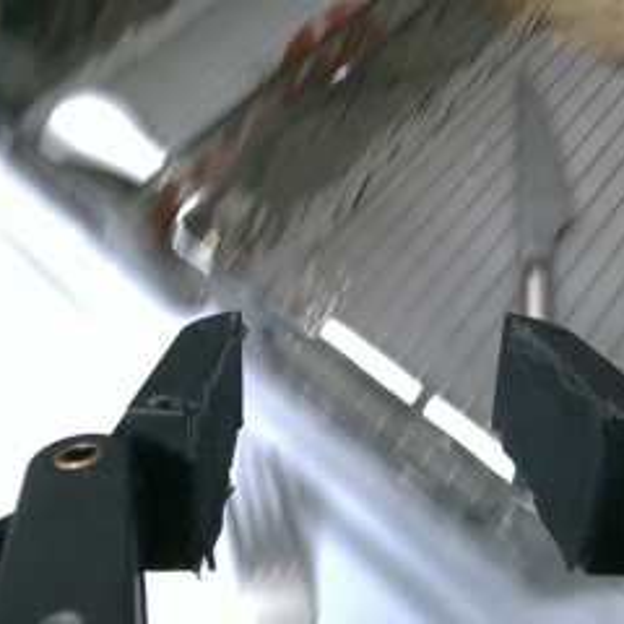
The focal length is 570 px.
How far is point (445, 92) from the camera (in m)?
0.281
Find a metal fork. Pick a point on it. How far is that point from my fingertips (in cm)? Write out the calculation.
Where the fingertips would meet: at (358, 345), depth ≈ 11.2 cm
Metal fork: at (271, 549), depth ≈ 19.0 cm
Ahead = object depth - fingertip depth = 19.0 - 11.2 = 7.8 cm
Right of the fingertips ≈ -2.3 cm
Down from the fingertips ≈ 7.4 cm
Total distance = √(ahead² + right² + down²) = √(7.8² + (-2.3)² + 7.4²) = 11.0 cm
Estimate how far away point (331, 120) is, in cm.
22.9
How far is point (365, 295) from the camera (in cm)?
23.5
